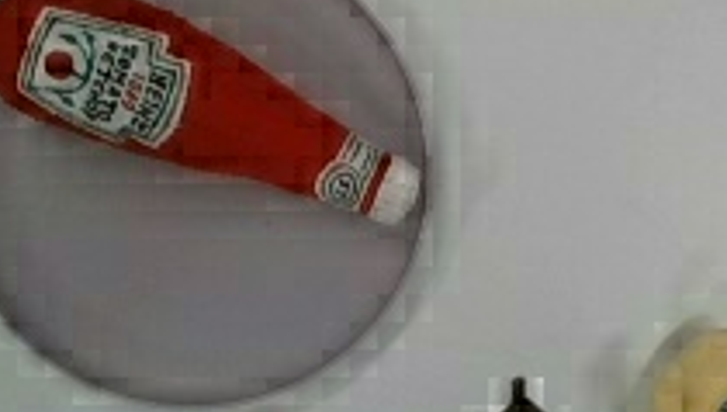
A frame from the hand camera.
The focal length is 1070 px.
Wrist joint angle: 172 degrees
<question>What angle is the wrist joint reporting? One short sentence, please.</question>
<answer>The wrist joint is reporting 172 degrees.</answer>
<question>Taking depth into account, what's the distance between pixel (527, 22) and pixel (462, 70)?</question>
<answer>43 mm</answer>
<question>Now find how far the white table at (707, 112) is from the ketchup bottle at (192, 102).</question>
<answer>264 mm</answer>
<question>For this image, determine the depth of the grey plate at (88, 302).</question>
<answer>578 mm</answer>
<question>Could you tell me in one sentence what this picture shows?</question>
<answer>A red Heinz tomato ketchup bottle lies on a round grey plate on a pale surface, with a dark pointed object and a yellowish item partly visible at the bottom right.</answer>
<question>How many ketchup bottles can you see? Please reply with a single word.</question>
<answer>One</answer>
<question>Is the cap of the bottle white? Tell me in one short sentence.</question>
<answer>Yes, the bottle's cap is white.</answer>
<question>Guess how far pixel (725, 302) is from the lens.</question>
<answer>547 mm</answer>
